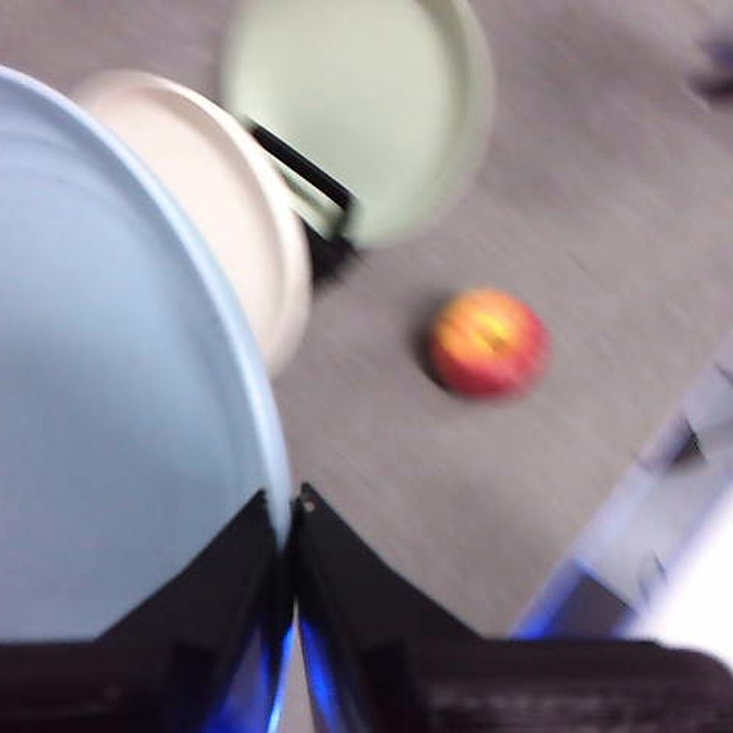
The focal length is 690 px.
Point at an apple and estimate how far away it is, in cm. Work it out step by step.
Position in the image: (490, 342)
Endpoints: (431, 342), (548, 342)
Size in pixels = 548 - 431 = 117 px
Actual size ≈ 8.0 cm
Depth = focal length · actual size / size in pixels = 690 · 8.0 / 117 = 47.2 cm
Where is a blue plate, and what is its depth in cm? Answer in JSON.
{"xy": [32, 405], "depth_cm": 17.1}
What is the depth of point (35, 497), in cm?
17.4
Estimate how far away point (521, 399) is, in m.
0.499
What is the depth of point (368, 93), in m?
0.487
